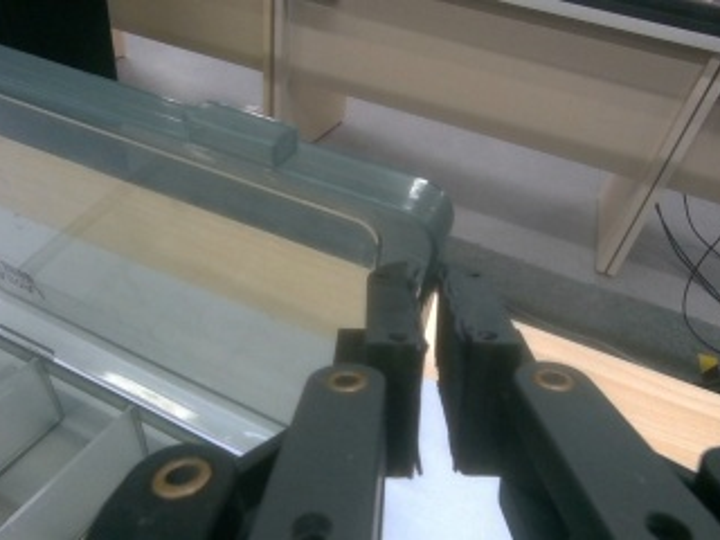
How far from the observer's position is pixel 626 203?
57.05 inches

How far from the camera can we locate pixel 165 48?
263.4 centimetres

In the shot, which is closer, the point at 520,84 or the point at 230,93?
the point at 520,84

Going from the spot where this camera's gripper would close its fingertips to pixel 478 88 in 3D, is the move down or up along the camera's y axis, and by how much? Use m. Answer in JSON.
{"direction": "up", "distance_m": 0.533}

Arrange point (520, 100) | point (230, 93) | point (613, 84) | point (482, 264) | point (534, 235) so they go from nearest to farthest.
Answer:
point (613, 84) → point (520, 100) → point (482, 264) → point (534, 235) → point (230, 93)

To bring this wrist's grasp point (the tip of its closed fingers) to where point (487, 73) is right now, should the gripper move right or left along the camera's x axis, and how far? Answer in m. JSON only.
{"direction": "right", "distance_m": 0.347}

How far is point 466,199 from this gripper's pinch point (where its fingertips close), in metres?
1.775

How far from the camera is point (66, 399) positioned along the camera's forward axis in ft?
0.697

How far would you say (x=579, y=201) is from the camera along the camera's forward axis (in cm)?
193.3

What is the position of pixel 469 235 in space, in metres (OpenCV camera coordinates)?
(0.366, -0.117, 1.628)

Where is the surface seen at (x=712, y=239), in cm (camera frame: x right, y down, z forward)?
(133.0, -11.5, 178.2)

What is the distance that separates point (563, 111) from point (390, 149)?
852 mm

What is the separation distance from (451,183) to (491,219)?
10.34 inches

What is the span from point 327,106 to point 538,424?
207.7cm

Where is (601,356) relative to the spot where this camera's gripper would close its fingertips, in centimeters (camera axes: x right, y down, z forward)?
(15.2, 5.3, 21.5)

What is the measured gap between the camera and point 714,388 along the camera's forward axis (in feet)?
3.478

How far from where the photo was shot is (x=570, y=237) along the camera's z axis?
5.595 feet

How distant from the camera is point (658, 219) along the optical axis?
6.032 feet

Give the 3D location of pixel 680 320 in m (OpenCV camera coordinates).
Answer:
(0.948, 0.150, 1.401)

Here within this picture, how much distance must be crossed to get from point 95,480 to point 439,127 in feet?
7.642

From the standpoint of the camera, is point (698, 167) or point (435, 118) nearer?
point (698, 167)

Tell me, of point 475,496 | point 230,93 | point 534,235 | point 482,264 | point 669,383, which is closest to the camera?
point 475,496

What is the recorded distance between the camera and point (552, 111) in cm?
136.0

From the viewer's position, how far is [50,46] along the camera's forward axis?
44.56 inches

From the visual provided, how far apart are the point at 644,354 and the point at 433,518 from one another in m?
1.298

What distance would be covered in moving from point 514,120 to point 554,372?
4.872ft

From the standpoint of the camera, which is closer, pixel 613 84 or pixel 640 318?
pixel 613 84
